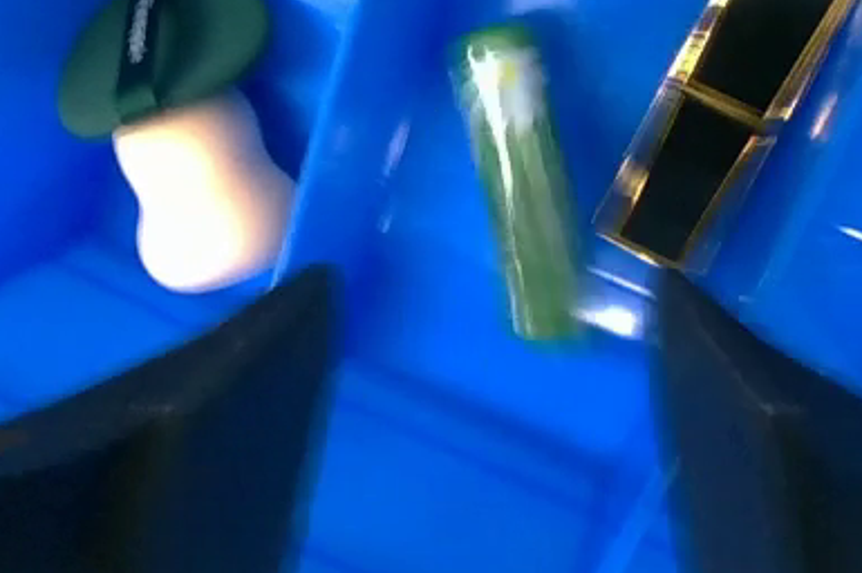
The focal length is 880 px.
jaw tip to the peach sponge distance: 83 mm
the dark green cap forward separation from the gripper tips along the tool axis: 63 mm
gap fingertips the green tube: 46 mm
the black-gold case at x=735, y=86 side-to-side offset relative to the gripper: 47 mm right
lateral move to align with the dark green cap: 75 mm left
